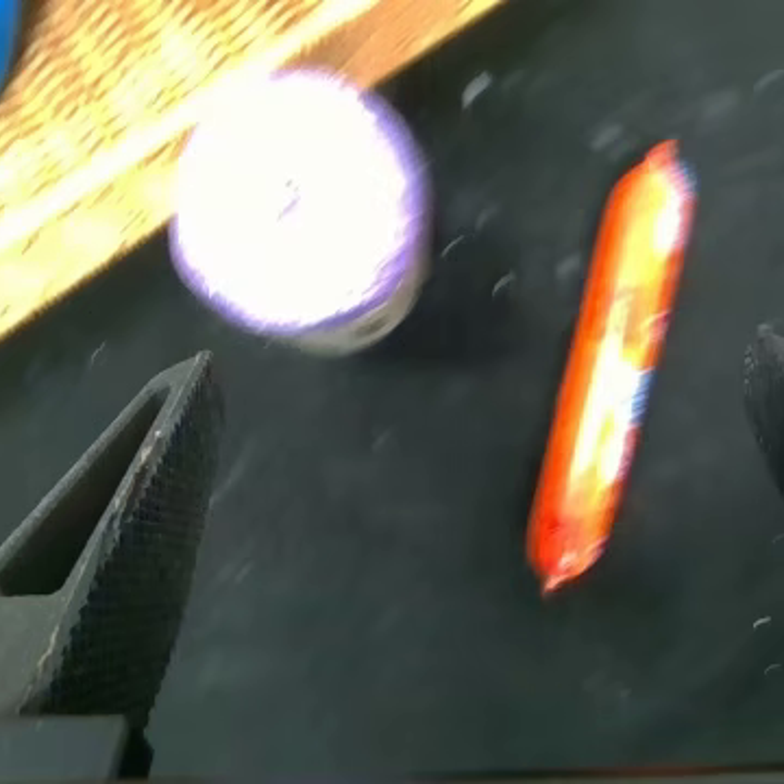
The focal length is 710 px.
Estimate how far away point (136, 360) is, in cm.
28.3
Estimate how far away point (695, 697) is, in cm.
29.6
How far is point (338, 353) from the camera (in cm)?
28.7
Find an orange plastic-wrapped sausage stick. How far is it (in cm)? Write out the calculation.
Pixel: (637, 268)
Edge pixels: (570, 357), (650, 377)
Size in pixels = √((650 - 570)² + (377 - 357)²) = 82 px
True size ≈ 3.1 cm
Distance from the camera = focal length × true size / size in pixels = 710 × 3.1 / 82 = 26.8 cm
